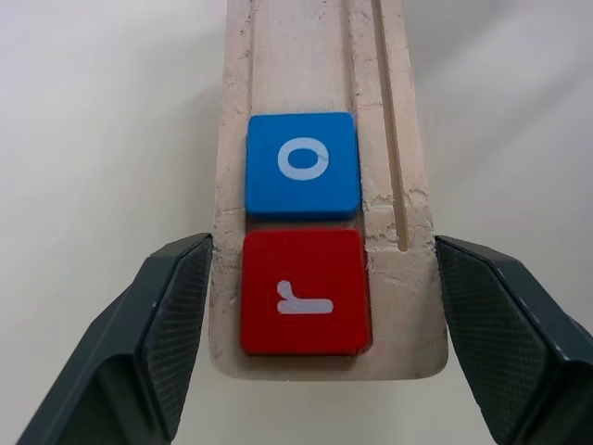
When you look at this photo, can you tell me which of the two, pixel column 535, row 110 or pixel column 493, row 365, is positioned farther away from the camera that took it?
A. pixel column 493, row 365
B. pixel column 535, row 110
B.

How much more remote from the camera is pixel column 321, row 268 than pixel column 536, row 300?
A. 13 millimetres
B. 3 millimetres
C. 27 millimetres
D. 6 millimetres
C.

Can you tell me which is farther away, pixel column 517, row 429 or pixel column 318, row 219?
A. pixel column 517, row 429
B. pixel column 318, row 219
B.

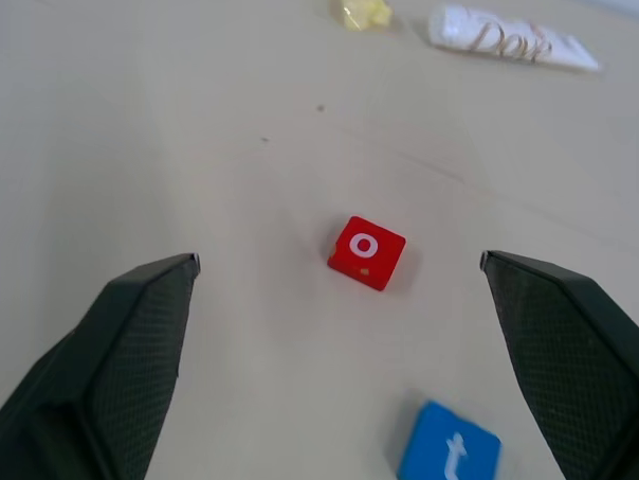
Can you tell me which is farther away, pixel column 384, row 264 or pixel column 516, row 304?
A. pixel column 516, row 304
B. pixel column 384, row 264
B.

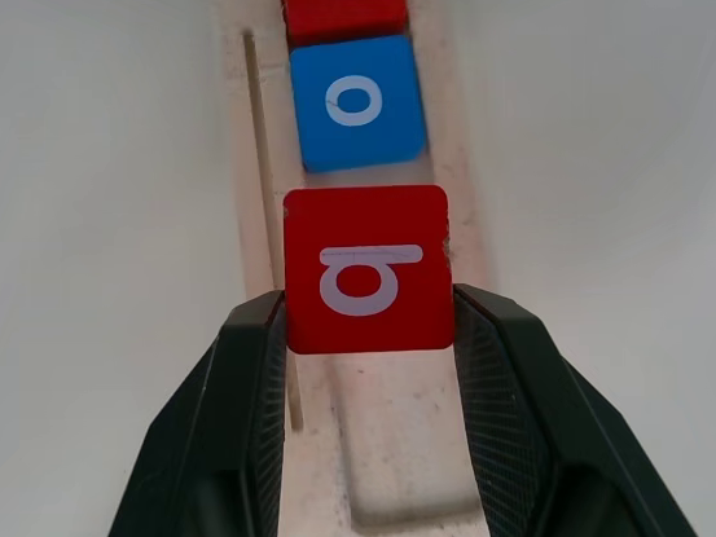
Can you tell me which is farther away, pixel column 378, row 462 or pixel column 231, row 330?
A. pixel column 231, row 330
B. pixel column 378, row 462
B.

